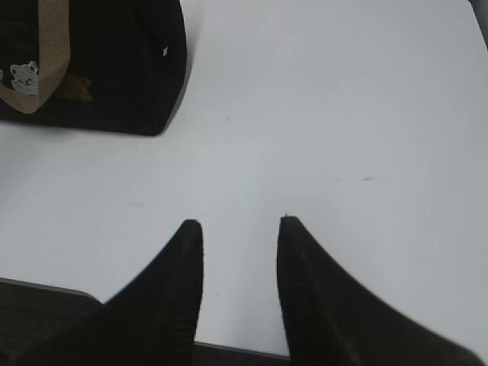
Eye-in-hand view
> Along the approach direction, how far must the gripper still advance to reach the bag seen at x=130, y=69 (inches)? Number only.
11.1
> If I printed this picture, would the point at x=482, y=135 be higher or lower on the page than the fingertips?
higher
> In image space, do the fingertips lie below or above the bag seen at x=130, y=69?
below
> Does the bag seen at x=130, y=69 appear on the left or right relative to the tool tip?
left
